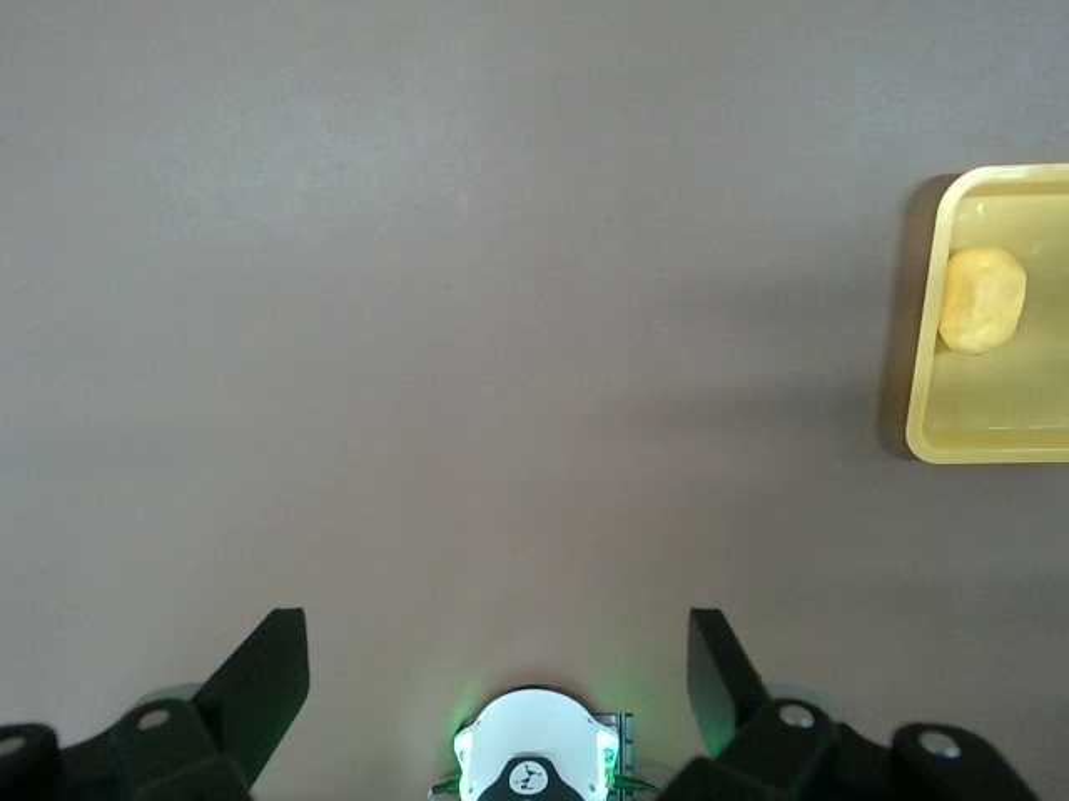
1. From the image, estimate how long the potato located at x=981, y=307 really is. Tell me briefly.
Looks like 0.088 meters.
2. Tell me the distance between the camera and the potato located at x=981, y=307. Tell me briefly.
Looks like 0.532 meters.
